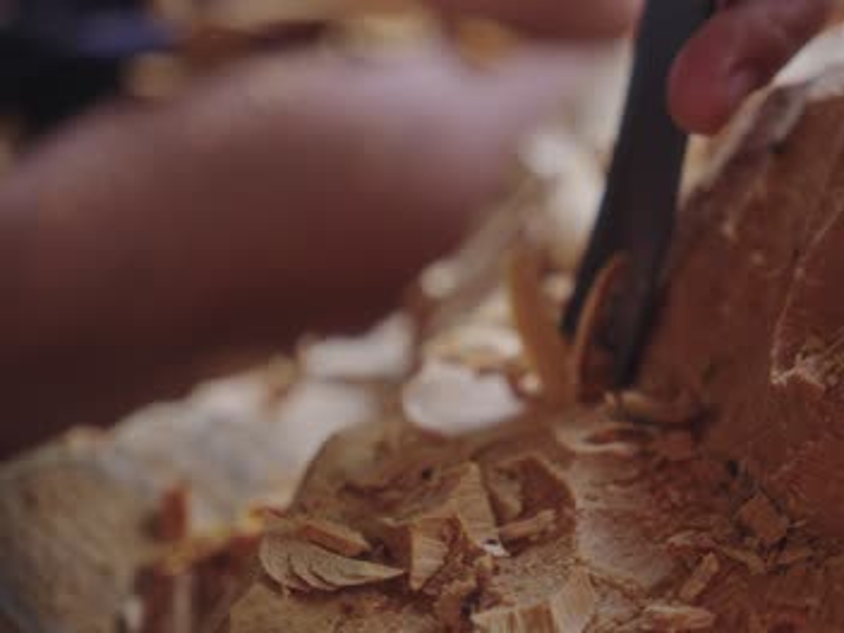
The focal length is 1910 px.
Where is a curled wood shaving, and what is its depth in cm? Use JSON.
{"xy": [538, 327], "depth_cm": 41.2}
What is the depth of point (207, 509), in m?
0.460
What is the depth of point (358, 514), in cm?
36.4
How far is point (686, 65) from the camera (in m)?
0.372
